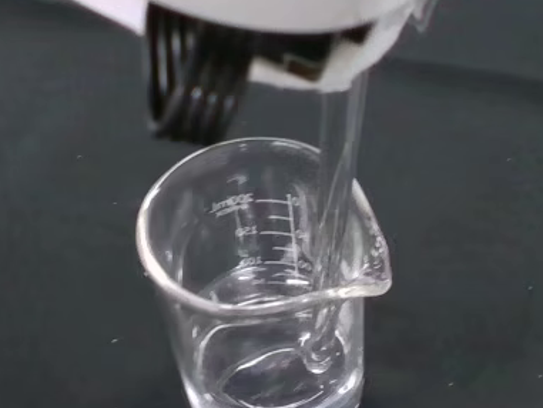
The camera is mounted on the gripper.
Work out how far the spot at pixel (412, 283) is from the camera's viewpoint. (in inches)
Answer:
~13.6 in
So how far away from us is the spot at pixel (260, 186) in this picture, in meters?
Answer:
~0.280 m
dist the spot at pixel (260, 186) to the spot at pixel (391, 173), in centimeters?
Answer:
~11.8 cm
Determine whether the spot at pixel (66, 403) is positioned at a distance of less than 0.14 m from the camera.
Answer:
no
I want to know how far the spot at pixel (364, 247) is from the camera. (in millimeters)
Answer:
~252 mm
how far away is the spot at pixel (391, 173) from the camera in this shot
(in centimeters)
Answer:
~38.4 cm
